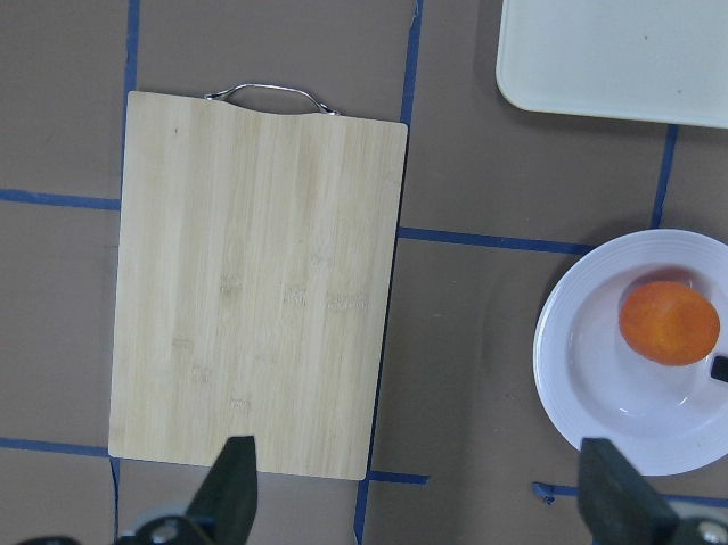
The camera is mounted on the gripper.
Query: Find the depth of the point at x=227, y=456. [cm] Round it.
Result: The camera is 13 centimetres from the point at x=227, y=456.
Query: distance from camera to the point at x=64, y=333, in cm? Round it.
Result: Its depth is about 49 centimetres.
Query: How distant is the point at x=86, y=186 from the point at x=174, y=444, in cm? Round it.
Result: Roughly 25 centimetres.
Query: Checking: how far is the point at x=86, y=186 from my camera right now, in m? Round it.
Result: Close to 0.47 metres.
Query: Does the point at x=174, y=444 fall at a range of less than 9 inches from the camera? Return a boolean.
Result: false
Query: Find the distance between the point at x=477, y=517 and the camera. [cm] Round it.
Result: 52 centimetres or so.
